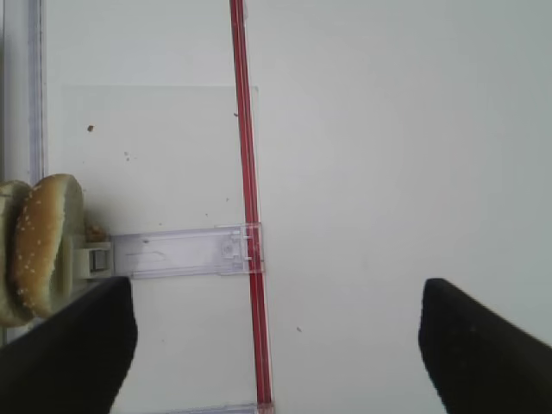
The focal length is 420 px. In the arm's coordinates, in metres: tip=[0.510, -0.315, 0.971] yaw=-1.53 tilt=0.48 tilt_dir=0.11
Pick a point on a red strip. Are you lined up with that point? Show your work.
Red strip: at (251, 260)
Where the gripper would land: (284, 262)
Error right in the picture ≈ -0.026 m
Error up in the picture ≈ 0.002 m
Picture right, in the arm's axes = (cos(yaw), sin(yaw)) = (cos(-1.53), sin(-1.53)) = (0.041, -0.999)
Picture up, in the arm's axes = (-sin(yaw), cos(yaw)) = (0.999, 0.041)
Move = error right · picture right + error up · picture up = -0.026 · (0.041, -0.999) + 0.002 · (0.999, 0.041) = (0.001, 0.026) m
Target = tip + move = (0.510, -0.315) + (0.001, 0.026) = (0.511, -0.289) m
Distance to move = √(0.001² + 0.026²) = 0.026 m
Lined up (within 0.02 m)? 0.026 ≥ 0.02, so no
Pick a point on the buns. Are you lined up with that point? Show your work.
Buns: at (43, 242)
Where the gripper would land: (284, 262)
Error right in the picture ≈ -0.135 m
Error up in the picture ≈ 0.017 m
Picture right, in the arm's axes = (cos(yaw), sin(yaw)) = (cos(-1.53), sin(-1.53)) = (0.041, -0.999)
Picture up, in the arm's axes = (-sin(yaw), cos(yaw)) = (0.999, 0.041)
Move = error right · picture right + error up · picture up = -0.135 · (0.041, -0.999) + 0.017 · (0.999, 0.041) = (0.011, 0.136) m
Target = tip + move = (0.510, -0.315) + (0.011, 0.136) = (0.521, -0.179) m
Distance to move = √(0.011² + 0.136²) = 0.136 m
Lined up (within 0.02 m)? 0.136 ≥ 0.02, so no
